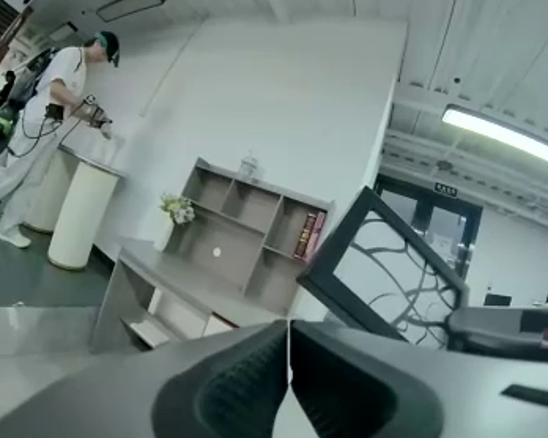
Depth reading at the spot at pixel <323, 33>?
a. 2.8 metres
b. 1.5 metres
b

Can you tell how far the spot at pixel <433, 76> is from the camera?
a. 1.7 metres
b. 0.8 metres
a

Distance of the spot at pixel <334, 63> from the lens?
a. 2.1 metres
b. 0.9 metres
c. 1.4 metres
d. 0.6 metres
c

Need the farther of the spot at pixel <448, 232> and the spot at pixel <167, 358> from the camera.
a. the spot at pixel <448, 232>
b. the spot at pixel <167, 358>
a

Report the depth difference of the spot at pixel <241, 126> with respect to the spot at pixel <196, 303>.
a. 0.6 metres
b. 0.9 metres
a

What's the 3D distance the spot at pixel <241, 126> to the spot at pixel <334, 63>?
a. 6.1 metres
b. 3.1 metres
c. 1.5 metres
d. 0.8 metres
d

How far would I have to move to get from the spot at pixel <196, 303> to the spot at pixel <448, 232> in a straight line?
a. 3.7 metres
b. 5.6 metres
a

